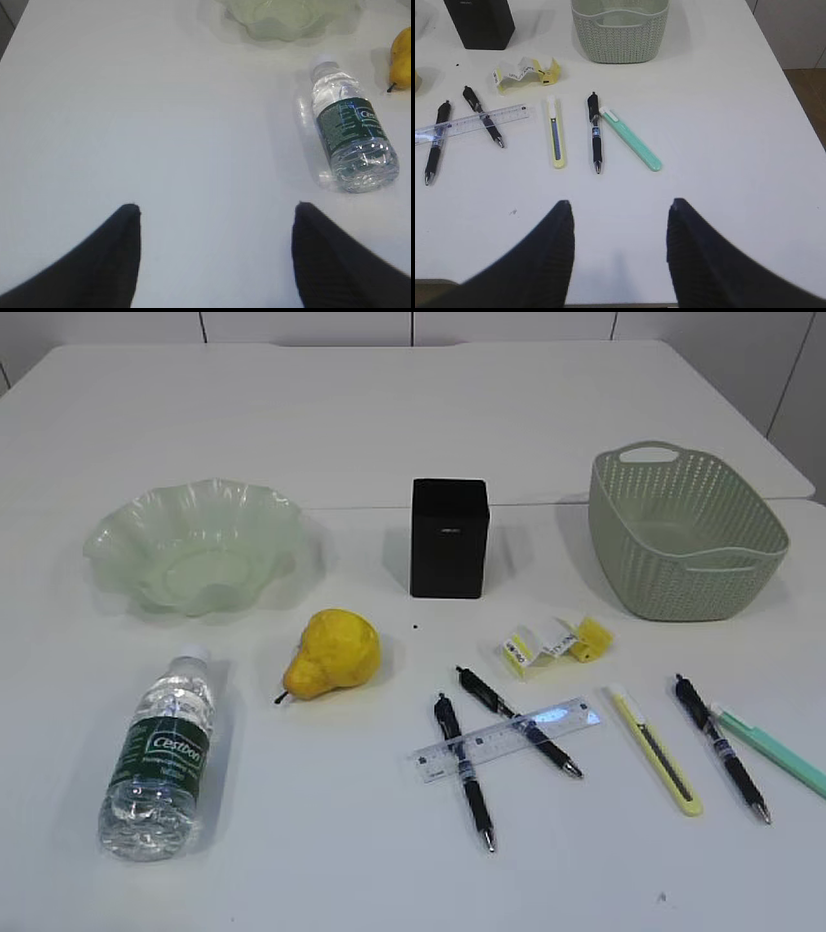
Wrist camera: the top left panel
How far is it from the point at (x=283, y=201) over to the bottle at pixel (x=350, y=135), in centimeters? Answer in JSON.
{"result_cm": 9.4}
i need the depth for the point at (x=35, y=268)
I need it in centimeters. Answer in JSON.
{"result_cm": 34.7}
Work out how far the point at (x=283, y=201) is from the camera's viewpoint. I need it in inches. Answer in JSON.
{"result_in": 14.7}
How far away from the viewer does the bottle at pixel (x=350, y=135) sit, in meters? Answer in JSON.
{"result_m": 0.348}
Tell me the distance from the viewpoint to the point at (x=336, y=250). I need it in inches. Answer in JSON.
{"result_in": 3.5}
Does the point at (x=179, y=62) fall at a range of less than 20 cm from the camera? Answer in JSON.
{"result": false}
